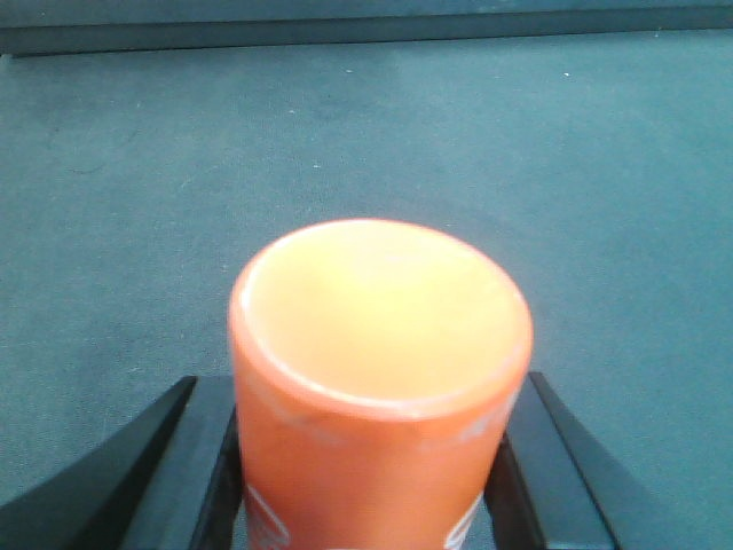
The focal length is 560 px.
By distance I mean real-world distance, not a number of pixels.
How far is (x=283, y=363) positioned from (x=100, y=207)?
55.7 cm

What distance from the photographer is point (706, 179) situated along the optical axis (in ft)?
2.114

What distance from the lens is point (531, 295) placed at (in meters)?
0.510

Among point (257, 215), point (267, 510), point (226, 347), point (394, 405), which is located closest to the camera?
point (394, 405)

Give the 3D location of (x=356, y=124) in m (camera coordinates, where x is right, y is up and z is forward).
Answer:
(0.004, 0.152, 0.686)

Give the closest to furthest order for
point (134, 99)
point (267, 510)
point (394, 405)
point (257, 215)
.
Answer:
point (394, 405) → point (267, 510) → point (257, 215) → point (134, 99)

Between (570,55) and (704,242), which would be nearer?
(704,242)

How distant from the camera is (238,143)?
25.58 inches

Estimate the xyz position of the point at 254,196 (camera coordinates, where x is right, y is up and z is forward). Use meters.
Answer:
(-0.104, 0.056, 0.593)

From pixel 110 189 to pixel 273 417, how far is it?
575 mm

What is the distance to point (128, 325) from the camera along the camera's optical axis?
1.576 feet

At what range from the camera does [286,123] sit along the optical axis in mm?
681

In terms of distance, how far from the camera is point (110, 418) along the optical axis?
1.395 feet

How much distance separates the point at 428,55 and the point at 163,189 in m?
0.431

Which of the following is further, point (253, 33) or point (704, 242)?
point (253, 33)

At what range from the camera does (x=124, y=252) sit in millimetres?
533

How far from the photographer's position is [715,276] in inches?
21.19

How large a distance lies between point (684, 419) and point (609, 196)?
275 millimetres

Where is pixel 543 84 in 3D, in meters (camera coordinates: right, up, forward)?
(0.257, 0.224, 0.770)

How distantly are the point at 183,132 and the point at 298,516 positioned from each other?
630 millimetres

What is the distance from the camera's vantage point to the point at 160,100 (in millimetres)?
702

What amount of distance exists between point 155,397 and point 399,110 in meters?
0.450

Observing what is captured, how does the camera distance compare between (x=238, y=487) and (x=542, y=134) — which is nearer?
(x=238, y=487)
